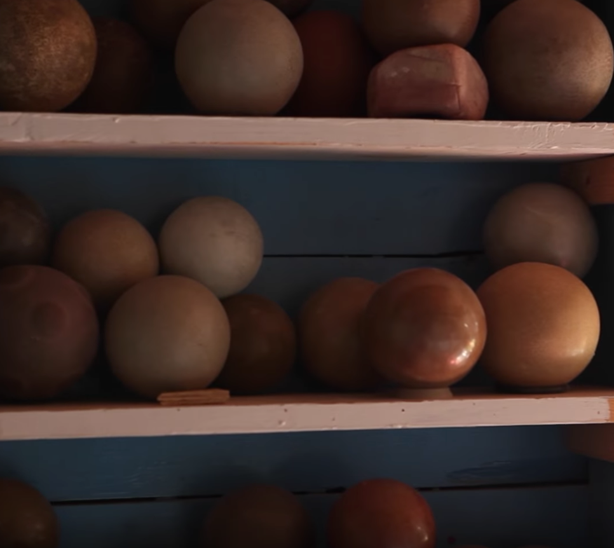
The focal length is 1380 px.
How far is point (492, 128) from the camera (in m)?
1.024
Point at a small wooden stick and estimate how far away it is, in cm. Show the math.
Position in the image: (194, 398)
Endpoints: (157, 400), (229, 395)
Apparent span = √((229 − 157)² + (400 − 395)²) = 72 px
Real span ≈ 5.1 cm
Depth = focal length × real span ÷ apparent span = 1380 × 5.1 ÷ 72 = 97.7 cm
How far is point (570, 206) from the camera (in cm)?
109.0
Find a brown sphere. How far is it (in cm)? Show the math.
Position in the image: (538, 326)
Endpoints: (532, 262), (543, 388)
Apparent span = √((543 − 532)² + (388 − 262)²) = 126 px
Real span ≈ 9.5 cm
Depth = focal length × real span ÷ apparent span = 1380 × 9.5 ÷ 126 = 104.0 cm
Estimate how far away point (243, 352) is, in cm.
103.7
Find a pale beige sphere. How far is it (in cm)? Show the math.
Position in the image: (167, 337)
Endpoints: (107, 355), (227, 318)
Apparent span = √((227 − 107)² + (355 − 318)²) = 126 px
Real span ≈ 9.0 cm
Depth = focal length × real span ÷ apparent span = 1380 × 9.0 ÷ 126 = 98.6 cm
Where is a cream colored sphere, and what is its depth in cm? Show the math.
Position in the image: (212, 244)
Endpoints: (165, 222), (259, 267)
Apparent span = √((259 − 165)² + (267 − 222)²) = 104 px
Real span ≈ 8.0 cm
Depth = focal length × real span ÷ apparent span = 1380 × 8.0 ÷ 104 = 106.2 cm
